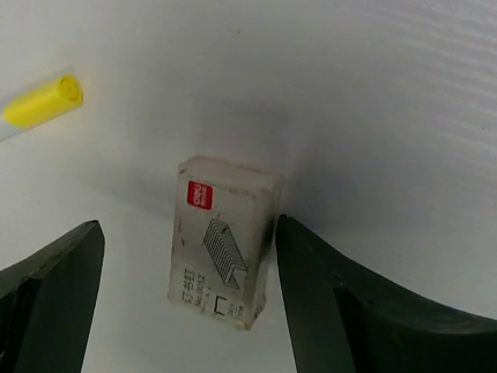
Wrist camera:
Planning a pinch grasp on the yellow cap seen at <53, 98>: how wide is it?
approx. 1.2cm
